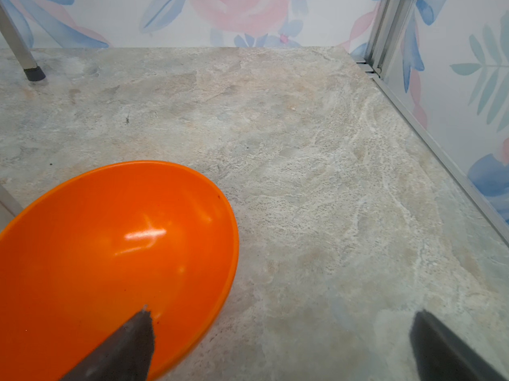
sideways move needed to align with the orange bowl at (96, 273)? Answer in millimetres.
107 millimetres to the left

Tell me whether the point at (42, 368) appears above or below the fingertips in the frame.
below

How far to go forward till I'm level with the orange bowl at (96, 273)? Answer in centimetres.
4.9 centimetres

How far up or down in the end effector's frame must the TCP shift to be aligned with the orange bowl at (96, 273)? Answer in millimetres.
28 millimetres down

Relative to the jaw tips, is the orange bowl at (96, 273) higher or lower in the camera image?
higher

